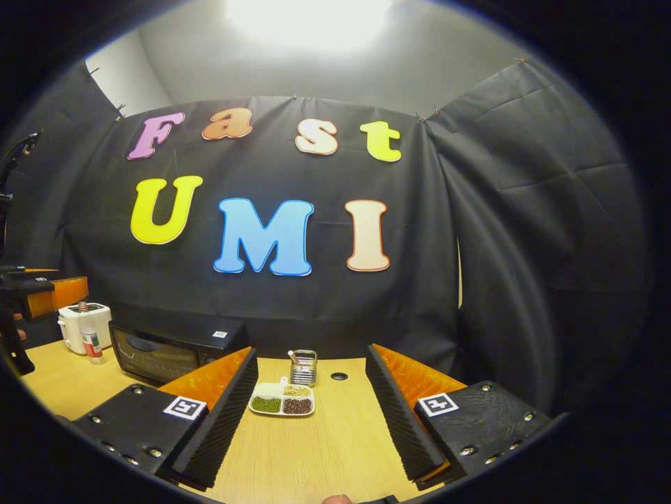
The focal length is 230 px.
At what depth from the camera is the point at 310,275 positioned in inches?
29.81

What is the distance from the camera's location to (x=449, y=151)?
87.0 cm

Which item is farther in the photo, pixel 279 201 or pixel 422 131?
pixel 422 131

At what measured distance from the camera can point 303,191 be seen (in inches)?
31.19

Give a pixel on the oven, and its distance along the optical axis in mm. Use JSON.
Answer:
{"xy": [167, 350], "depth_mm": 346}

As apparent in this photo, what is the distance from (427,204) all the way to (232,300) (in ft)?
2.872

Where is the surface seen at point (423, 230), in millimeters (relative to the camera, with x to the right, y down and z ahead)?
(362, -99, 872)

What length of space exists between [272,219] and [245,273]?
0.231 m

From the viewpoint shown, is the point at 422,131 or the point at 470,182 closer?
the point at 470,182

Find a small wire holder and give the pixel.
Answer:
[302,365]

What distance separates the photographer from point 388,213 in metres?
0.855

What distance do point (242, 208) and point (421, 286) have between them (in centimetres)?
74.8

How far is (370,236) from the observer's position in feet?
2.693

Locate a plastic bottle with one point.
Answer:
(89, 341)

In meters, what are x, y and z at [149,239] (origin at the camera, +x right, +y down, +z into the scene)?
(-0.710, -0.060, 0.646)

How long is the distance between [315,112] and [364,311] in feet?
3.353

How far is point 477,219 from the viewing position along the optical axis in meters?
0.769

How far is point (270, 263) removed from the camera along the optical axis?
0.732 m

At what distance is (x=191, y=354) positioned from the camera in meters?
0.354
